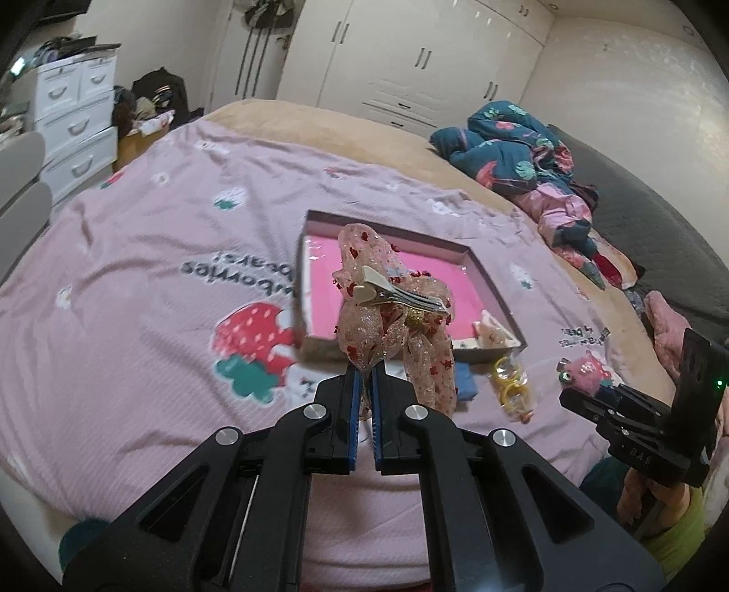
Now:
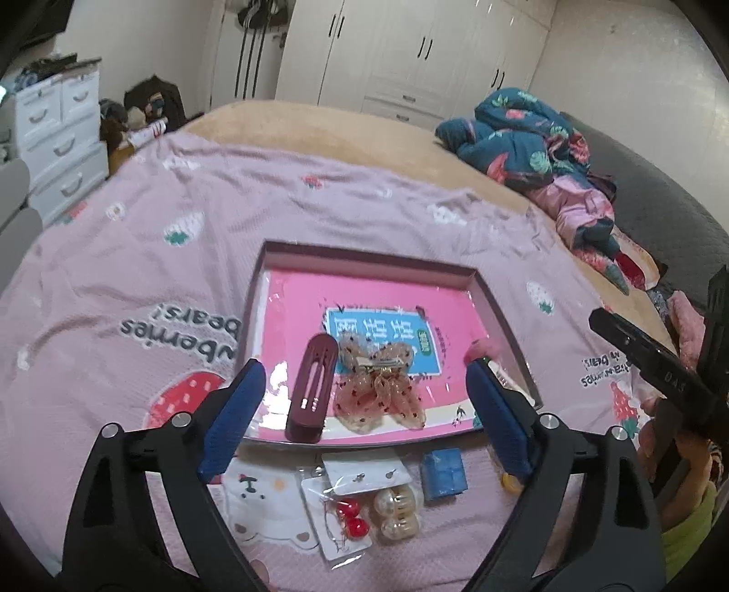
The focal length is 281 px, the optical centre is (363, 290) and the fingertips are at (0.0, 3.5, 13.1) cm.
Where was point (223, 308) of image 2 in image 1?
[275, 257]
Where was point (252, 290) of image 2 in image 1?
[300, 246]
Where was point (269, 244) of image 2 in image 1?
[312, 213]
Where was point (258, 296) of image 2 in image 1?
[304, 250]
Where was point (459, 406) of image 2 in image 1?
[462, 342]
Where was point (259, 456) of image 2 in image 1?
[316, 364]
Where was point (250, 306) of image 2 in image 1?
[300, 256]
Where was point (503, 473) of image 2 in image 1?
[502, 388]
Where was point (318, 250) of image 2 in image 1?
[349, 221]
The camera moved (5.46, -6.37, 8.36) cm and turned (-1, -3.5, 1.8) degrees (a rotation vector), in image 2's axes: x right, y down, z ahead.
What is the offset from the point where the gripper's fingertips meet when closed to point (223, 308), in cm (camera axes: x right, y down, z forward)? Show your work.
In image 1: (275, 257)
Lens distortion: too large to triangulate
Estimated depth ~ 26.6 cm
Right of the camera ~ -14.7 cm
Down from the camera ~ 1.9 cm
Offset = (right, down, depth) - fingertips = (-14.7, 1.9, 26.6) - (0.0, 3.5, 13.1) = (-14.7, -1.6, 13.5) cm
Is that point where the fingertips would close? no
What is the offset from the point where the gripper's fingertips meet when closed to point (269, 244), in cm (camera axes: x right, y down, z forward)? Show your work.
In image 1: (312, 213)
Lens distortion: small
Corrected for the turn = (312, 213) rotated by (1, 3.5, -1.8) degrees = (327, 210)
Shift in x = 327 - 269 = 58 px
Pixels from centre = 327 - 363 = -36 px
Depth = (focal length * move right - pixels from centre * move ahead) / shift = (281 * 5.46 - (-36) * 8.36) / 58 = (1534.26 - (-300.96)) / 58 = 1835.22 / 58 = 31.6 cm
Right of the camera ~ -11.1 cm
Down from the camera ~ -5.4 cm
Offset = (right, down, depth) - fingertips = (-11.1, -5.4, 31.6) - (0.0, 3.5, 13.1) = (-11.1, -8.9, 18.5) cm
Is that point where the fingertips would close? no
